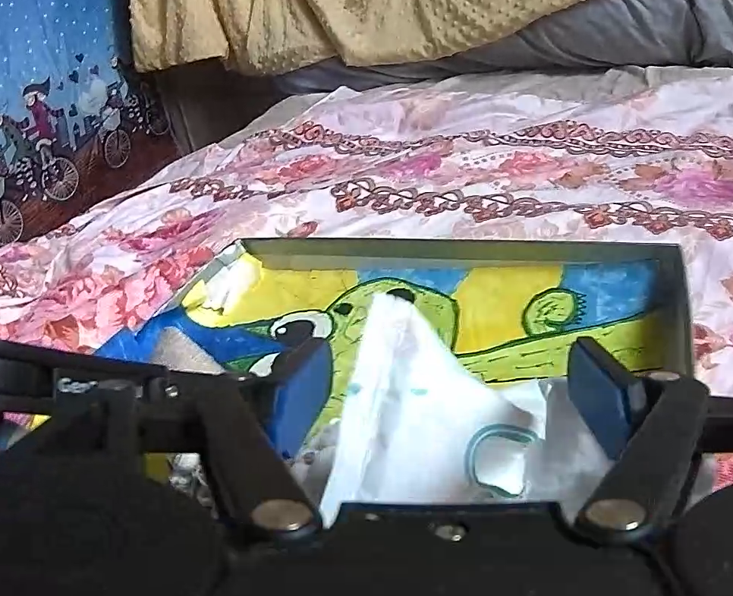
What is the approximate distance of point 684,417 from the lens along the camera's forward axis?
8.0 cm

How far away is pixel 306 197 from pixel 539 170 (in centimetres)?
22.6

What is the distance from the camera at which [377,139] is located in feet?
2.46

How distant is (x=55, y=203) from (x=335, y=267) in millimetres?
968

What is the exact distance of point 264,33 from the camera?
1134 mm

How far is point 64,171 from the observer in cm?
112.8

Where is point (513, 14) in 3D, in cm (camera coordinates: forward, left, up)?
(85.5, -23.6, 48.1)

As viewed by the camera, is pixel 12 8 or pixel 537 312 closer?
pixel 537 312

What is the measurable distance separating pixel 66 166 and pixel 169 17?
1.322 feet

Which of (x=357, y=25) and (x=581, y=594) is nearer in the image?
(x=581, y=594)

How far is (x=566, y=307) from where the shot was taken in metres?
0.33

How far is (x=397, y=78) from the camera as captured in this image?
3.278 feet

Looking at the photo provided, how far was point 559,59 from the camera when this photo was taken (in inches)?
33.64

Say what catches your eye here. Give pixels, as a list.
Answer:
- white tissue packet (427, 411)

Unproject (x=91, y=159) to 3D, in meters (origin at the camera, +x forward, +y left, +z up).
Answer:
(1.195, 0.656, 0.301)

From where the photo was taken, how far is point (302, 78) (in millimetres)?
1108

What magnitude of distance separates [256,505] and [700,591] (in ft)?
0.17

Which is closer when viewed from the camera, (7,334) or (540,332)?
(540,332)
